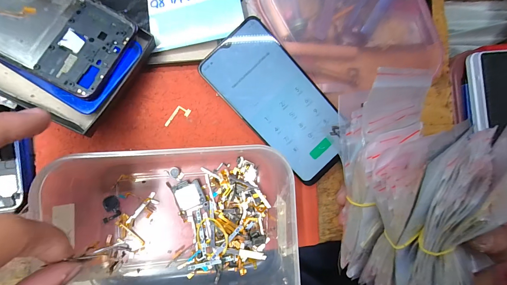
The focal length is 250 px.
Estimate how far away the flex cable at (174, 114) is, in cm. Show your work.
Edge pixels: (181, 106), (165, 126)
Actual span parallel to the image plane ~ 2.4 cm
Apparent span = sqrt((181 - 165)**2 + (126 - 106)**2) = 26 px
Depth = focal length * actual span / apparent span = 250 * 2.4 / 26 = 23.1 cm
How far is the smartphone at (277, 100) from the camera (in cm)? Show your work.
Edge pixels: (223, 40), (337, 161)
Actual span parallel to the image plane ~ 15.3 cm
Apparent span = sqrt((337 - 223)**2 + (161 - 40)**2) = 166 px
Depth = focal length * actual span / apparent span = 250 * 15.3 / 166 = 23.0 cm
